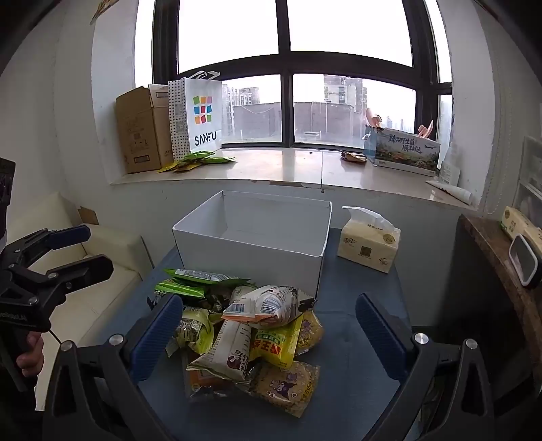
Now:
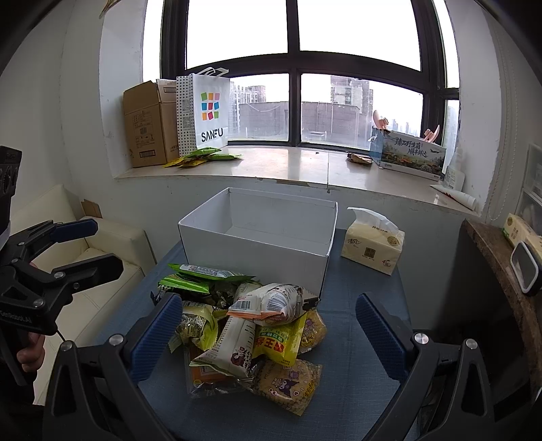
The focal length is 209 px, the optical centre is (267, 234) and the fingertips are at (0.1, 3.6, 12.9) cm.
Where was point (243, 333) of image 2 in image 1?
[239, 336]
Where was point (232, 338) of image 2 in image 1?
[227, 341]
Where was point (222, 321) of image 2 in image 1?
[218, 325]
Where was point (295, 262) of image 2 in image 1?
[290, 264]
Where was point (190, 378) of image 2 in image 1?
[188, 382]
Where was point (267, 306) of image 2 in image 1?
[260, 309]
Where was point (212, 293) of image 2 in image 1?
[208, 297]
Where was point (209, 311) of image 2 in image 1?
[205, 315]
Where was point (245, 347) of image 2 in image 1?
[241, 350]
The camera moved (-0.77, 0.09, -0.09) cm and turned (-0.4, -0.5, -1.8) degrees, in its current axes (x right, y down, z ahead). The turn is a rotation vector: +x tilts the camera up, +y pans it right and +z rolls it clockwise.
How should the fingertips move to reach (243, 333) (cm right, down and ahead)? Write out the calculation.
Same point in image 1: (239, 336)
Lens distortion: small
With the camera's turn undone = (239, 336) rotated by (0.4, 0.5, 1.8) degrees = (238, 333)
Disparity in x = 238 - 243 = -5 px, too small to triangulate
Estimated depth: about 24.5 cm
Right of the camera: about -3.0 cm
Down from the camera: about 12.6 cm
Offset = (right, down, depth) - fingertips = (-3.0, 12.6, 24.5) - (0.1, 3.6, 12.9) = (-3.1, 9.0, 11.6) cm
If I closed now, would that point be between the fingertips? no
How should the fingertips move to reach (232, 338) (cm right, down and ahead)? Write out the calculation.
Same point in image 1: (227, 341)
Lens distortion: too large to triangulate
Estimated depth: about 23.5 cm
Right of the camera: about -4.4 cm
Down from the camera: about 12.9 cm
Offset = (right, down, depth) - fingertips = (-4.4, 12.9, 23.5) - (0.1, 3.6, 12.9) = (-4.5, 9.3, 10.6) cm
If I closed now, would that point be between the fingertips? no
